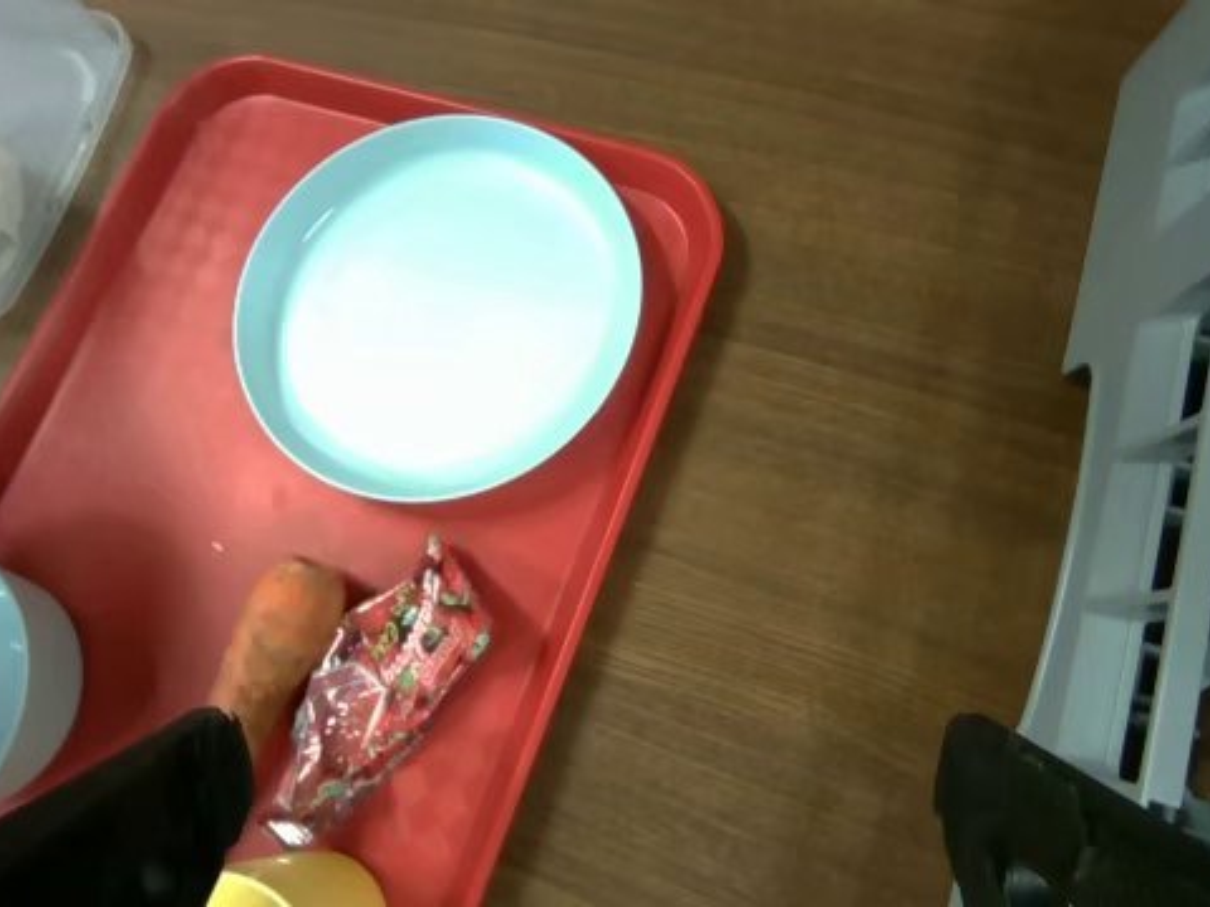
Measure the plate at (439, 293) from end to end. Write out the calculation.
True size ≈ 18.4 cm
Edge pixels: (238, 308), (639, 308)
Size in pixels = 639 - 238 = 401 px
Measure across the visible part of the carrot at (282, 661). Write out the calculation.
True size ≈ 3.3 cm
Edge pixels: (233, 636), (310, 675)
Size in pixels = sqrt((310 - 233)^2 + (675 - 636)^2) = 86 px
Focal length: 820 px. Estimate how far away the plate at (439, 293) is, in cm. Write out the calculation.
Depth = focal length * true size / size in pixels = 820 * 18.4 / 401 = 37.6 cm
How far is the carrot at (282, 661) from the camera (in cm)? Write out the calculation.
Depth = focal length * true size / size in pixels = 820 * 3.3 / 86 = 31.5 cm
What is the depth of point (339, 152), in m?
0.39
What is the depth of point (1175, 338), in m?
0.27
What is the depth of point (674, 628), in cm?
33.2
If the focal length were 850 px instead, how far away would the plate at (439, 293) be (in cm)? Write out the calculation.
Depth = focal length * true size / size in pixels = 850 * 18.4 / 401 = 39.0 cm
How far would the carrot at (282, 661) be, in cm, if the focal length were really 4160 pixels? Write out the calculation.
Depth = focal length * true size / size in pixels = 4160 * 3.3 / 86 = 159.6 cm
